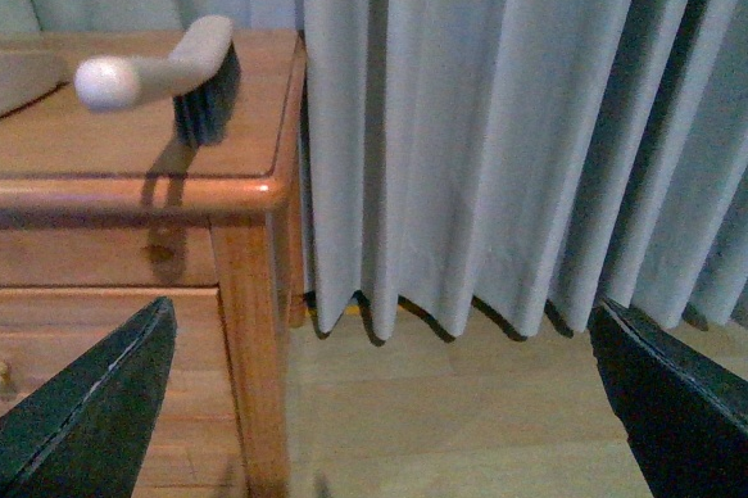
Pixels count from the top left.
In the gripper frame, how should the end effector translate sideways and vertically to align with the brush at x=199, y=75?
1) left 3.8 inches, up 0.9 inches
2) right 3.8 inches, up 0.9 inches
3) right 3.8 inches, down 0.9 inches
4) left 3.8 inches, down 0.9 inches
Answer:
4) left 3.8 inches, down 0.9 inches
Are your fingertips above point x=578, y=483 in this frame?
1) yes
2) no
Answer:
1) yes
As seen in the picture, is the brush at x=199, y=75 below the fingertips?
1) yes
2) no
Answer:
2) no
